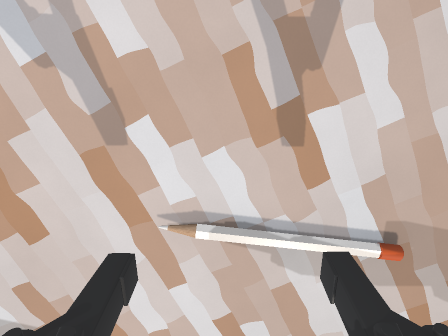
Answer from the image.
* **3D dist the point at (53, 248) to the pencil @ (288, 240) (inches):** 5.4
* **deeper of the point at (287, 84) and the point at (158, 327):** point at (158, 327)
* **camera depth of the pencil @ (288, 240) (inches):** 6.6
* **lens-to-point at (262, 159) distance (inches):** 6.4
* **the point at (17, 140) camera depth (inches):** 6.3
* **range offset the point at (53, 248) behind the point at (344, 114) (inches):** 1.2
* **depth to the point at (241, 146) (inches):** 6.3
